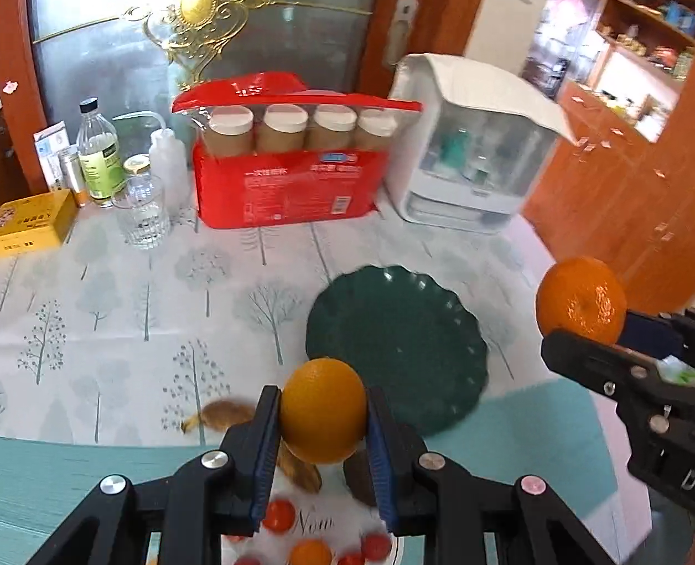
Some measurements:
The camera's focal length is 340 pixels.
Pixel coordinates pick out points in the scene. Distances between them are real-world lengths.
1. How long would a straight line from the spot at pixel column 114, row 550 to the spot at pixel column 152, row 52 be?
They're about 64.6 cm apart.
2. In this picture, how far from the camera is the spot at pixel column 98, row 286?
Roughly 38.8 cm.
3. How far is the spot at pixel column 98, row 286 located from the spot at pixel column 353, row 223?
About 41.7 cm.
